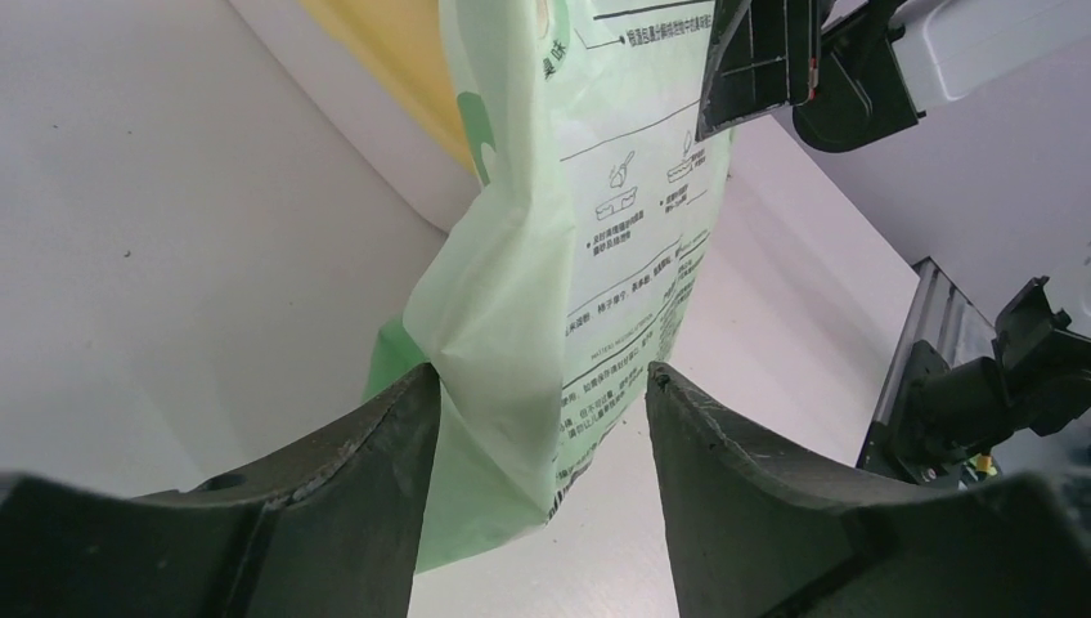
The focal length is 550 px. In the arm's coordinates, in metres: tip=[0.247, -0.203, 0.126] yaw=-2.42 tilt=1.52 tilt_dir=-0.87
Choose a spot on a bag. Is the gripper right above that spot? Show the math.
Bag: at (539, 318)
Where the gripper would land: (407, 503)
Gap right in the picture ≈ -0.017 m (as if seen from straight overhead; perspective puts the point's pixel right of the landing spot)
Gap up in the picture ≈ -0.004 m
Picture right, in the arm's axes = (cos(yaw), sin(yaw)) = (cos(-2.42), sin(-2.42)) = (-0.751, -0.661)
Picture up, in the arm's axes = (-sin(yaw), cos(yaw)) = (0.661, -0.751)
Move = gap right × picture right + gap up × picture up = -0.017 × (-0.751, -0.661) + (-0.004) × (0.661, -0.751) = (0.010, 0.014) m
Target = tip + move = (0.247, -0.203) + (0.010, 0.014) = (0.257, -0.189) m
Length of the move = √(0.010² + 0.014²) = 0.017 m
Lined up (within 0.02 m)? 0.017 < 0.02, so yes
